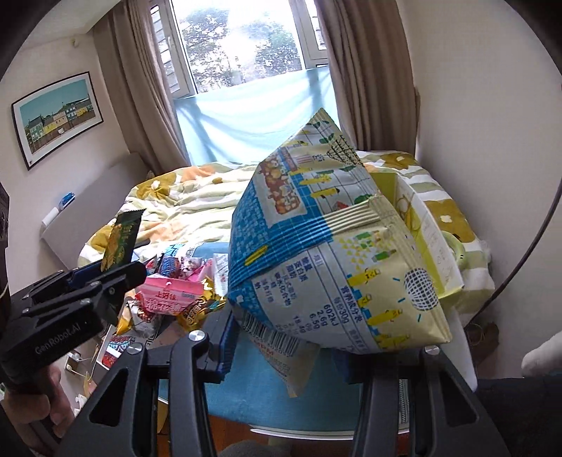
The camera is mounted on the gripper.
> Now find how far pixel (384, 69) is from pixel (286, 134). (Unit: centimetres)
about 83.8 centimetres
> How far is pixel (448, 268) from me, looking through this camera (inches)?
about 8.3 inches
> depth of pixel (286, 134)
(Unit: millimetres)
about 1417 millimetres
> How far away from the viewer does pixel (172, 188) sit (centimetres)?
about 118.9 centimetres
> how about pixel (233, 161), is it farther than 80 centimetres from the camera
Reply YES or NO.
YES
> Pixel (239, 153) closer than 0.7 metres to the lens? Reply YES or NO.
NO
